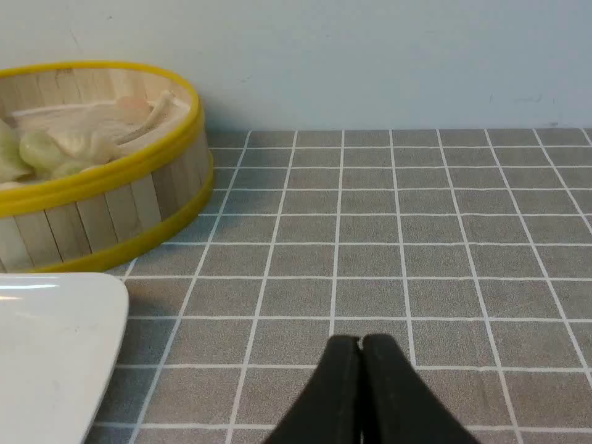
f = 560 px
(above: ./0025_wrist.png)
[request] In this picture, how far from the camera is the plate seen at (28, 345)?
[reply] 13.1 in
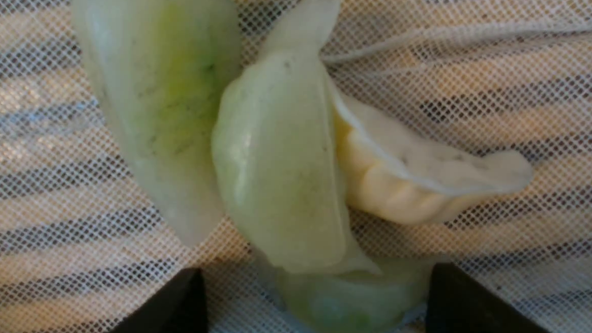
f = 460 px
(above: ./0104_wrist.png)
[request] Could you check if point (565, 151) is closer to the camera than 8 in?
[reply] yes
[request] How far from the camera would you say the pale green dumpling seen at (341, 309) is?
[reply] 4.0 in
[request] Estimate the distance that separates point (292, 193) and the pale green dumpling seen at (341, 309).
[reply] 1.3 in
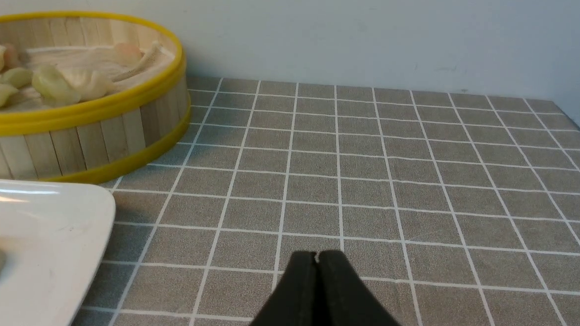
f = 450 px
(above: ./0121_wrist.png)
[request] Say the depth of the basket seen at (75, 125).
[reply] 13.8 in
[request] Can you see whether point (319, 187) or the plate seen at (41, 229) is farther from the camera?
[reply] point (319, 187)
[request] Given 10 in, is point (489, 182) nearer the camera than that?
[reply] no
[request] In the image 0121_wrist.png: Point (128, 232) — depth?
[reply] 13.4 in
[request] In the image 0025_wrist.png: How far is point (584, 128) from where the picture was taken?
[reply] 21.2 in
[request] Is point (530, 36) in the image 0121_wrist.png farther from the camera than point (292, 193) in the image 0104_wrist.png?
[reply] yes
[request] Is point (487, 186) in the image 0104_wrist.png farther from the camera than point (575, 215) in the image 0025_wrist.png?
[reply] no
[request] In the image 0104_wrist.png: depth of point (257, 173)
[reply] 3.2 in
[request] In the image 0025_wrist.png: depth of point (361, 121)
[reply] 22.7 in
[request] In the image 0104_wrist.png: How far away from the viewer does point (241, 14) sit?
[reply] 4.0 in
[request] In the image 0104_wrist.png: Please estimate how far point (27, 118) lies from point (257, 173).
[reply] 2.4 in
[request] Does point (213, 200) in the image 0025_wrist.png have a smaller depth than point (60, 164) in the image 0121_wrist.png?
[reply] no
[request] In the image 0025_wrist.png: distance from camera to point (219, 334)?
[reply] 13.5 in
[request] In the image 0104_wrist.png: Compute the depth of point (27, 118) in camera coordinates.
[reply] 4.2 in
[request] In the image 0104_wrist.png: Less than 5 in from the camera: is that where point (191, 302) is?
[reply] yes
